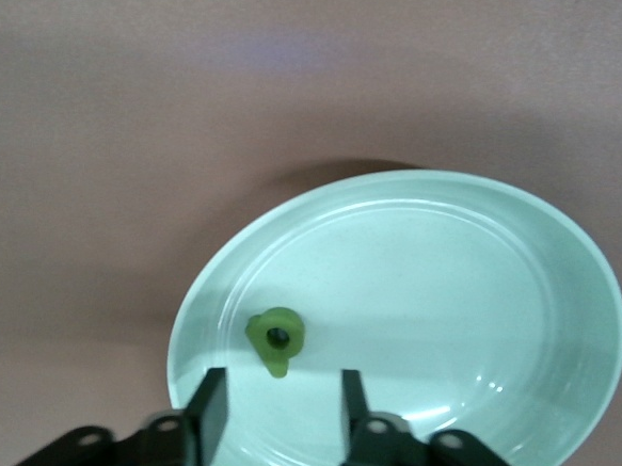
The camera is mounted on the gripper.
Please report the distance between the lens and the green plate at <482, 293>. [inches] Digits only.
7.4
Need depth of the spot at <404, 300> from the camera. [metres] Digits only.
0.189
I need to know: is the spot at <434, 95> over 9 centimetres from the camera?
Yep.
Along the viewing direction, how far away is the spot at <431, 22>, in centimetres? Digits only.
14.9
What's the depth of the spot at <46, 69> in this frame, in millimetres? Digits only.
152
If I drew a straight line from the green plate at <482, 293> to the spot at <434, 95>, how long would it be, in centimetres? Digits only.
9.1
